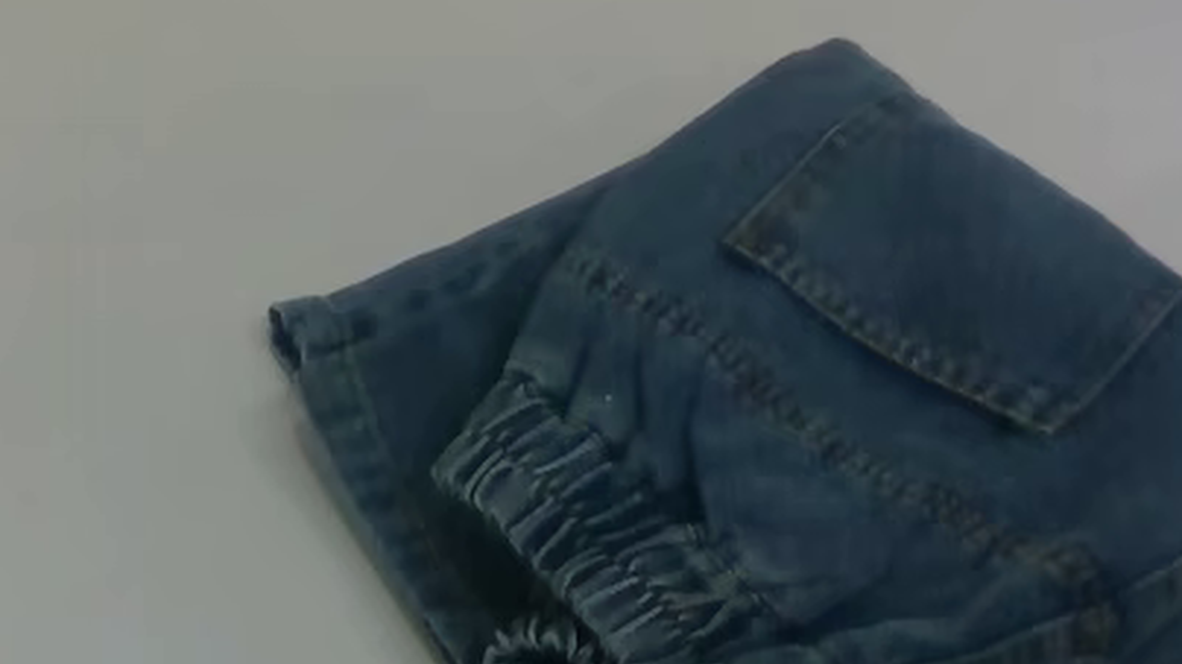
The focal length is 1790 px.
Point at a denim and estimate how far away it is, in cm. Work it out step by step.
Pixel: (808, 454)
Edges: (434, 640), (1179, 278)
Size in pixels = sqrt((1179 - 434)^2 + (640 - 278)^2) = 828 px
Physical size: about 25.3 cm
Depth = focal length * physical size / size in pixels = 1790 * 25.3 / 828 = 54.7 cm
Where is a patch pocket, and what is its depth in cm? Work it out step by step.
Pixel: (931, 247)
Edges: (805, 162), (1119, 371)
Size in pixels = sqrt((1119 - 805)^2 + (371 - 162)^2) = 377 px
Physical size: about 12.2 cm
Depth = focal length * physical size / size in pixels = 1790 * 12.2 / 377 = 57.9 cm
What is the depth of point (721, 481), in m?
0.506
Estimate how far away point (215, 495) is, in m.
0.554
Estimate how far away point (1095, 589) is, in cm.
47.9
